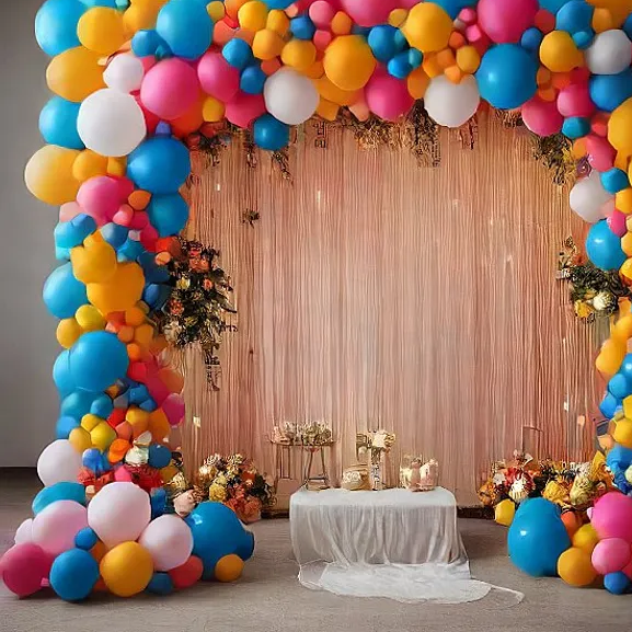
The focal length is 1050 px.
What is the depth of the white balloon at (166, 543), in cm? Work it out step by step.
Edge pixels: (153, 519), (181, 565)
Physical span ≈ 21.1 cm
Span in pixels = √((181 − 153)² + (565 − 519)²) = 54 px
Distance = focal length × physical span ÷ span in pixels = 1050 × 21.1 ÷ 54 = 410.3 cm
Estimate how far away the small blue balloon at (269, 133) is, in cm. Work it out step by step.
Edge pixels: (252, 132), (290, 132)
Physical span ≈ 16.3 cm
Span in pixels = 290 − 252 = 38 px
Distance = focal length × physical span ÷ span in pixels = 1050 × 16.3 ÷ 38 = 450.4 cm
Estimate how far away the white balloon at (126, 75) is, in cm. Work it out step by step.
Edge pixels: (102, 74), (144, 74)
Physical span ≈ 16.9 cm
Span in pixels = 144 − 102 = 42 px
Distance = focal length × physical span ÷ span in pixels = 1050 × 16.9 ÷ 42 = 422.5 cm
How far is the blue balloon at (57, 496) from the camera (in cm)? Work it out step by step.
Edge pixels: (32, 502), (85, 490)
Physical span ≈ 22.1 cm
Span in pixels = √((85 − 32)² + (502 − 490)²) = 54 px
Distance = focal length × physical span ÷ span in pixels = 1050 × 22.1 ÷ 54 = 429.7 cm
